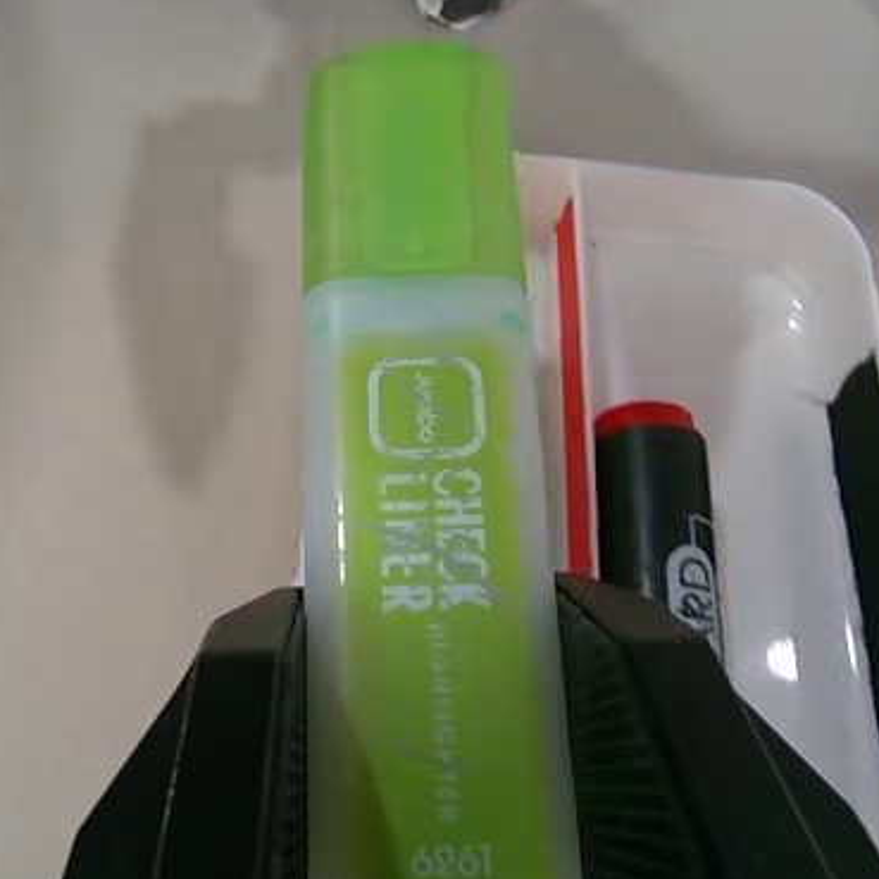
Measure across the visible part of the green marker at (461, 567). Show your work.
Actual size ≈ 2.3 cm
Edges: (306, 569), (549, 567)
Size in pixels = √((549 − 306)² + (569 − 567)²) = 243 px
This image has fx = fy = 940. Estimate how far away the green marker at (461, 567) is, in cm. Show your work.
Distance from the camera = focal length × actual size / size in pixels = 940 × 2.3 / 243 = 8.9 cm
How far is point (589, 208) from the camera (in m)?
0.16
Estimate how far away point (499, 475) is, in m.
0.09
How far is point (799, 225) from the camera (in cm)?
15.3
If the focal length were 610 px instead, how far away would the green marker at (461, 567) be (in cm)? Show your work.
Distance from the camera = focal length × actual size / size in pixels = 610 × 2.3 / 243 = 5.8 cm
